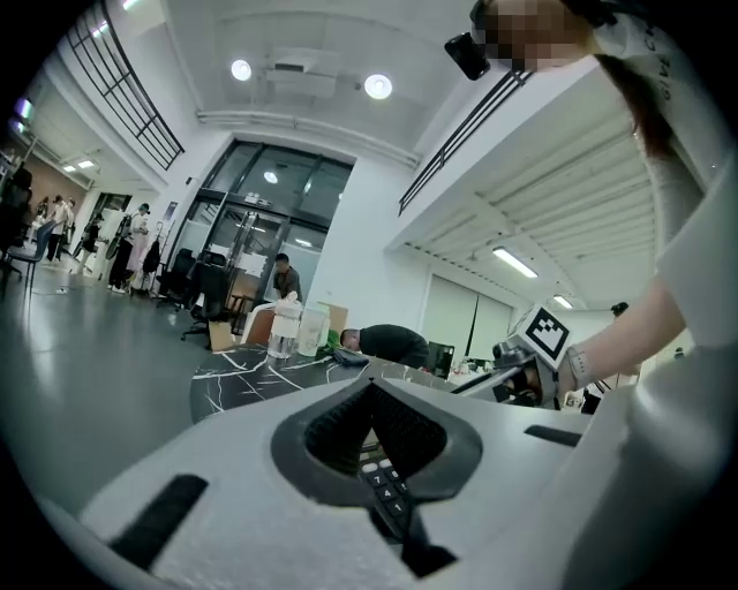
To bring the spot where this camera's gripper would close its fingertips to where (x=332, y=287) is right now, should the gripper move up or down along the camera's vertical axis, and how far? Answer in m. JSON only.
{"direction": "up", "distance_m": 0.185}

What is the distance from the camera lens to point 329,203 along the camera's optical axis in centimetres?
357.4

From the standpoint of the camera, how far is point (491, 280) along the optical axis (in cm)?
400.7

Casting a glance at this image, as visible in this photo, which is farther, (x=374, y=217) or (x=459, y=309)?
(x=459, y=309)

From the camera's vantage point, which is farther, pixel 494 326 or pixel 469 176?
pixel 494 326

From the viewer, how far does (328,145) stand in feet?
10.838

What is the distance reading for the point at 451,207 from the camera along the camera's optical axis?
187.4 centimetres

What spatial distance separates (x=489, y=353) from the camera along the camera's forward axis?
13.437ft

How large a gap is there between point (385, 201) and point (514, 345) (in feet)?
12.994

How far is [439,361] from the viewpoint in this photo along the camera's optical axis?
10.990 feet

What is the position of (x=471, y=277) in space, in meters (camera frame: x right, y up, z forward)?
(2.499, 0.430, 3.940)

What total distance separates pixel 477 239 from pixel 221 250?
498.4 centimetres

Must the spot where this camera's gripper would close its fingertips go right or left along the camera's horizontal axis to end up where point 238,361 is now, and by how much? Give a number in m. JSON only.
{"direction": "left", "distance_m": 0.330}

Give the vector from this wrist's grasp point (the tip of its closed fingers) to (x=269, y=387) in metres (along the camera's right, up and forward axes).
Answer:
(-0.207, -0.132, 0.183)

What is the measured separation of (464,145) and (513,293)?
461.5 centimetres

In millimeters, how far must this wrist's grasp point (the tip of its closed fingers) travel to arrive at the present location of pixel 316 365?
467

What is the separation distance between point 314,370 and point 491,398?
443 mm

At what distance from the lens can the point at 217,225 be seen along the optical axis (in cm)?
299.0

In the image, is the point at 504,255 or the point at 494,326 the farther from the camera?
the point at 494,326

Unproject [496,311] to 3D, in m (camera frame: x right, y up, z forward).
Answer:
(3.511, -0.480, 4.205)

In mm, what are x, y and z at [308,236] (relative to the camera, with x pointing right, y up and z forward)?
(-1302, 1227, 3479)

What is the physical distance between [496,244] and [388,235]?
6.769 feet

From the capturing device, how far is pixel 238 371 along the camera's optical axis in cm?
30.4

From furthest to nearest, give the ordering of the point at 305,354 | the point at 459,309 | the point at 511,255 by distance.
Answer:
the point at 459,309, the point at 511,255, the point at 305,354

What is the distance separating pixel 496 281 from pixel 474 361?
216.5cm

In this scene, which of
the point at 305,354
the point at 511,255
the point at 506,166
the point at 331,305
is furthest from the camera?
the point at 331,305

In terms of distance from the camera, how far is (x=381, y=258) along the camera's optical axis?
11.314ft
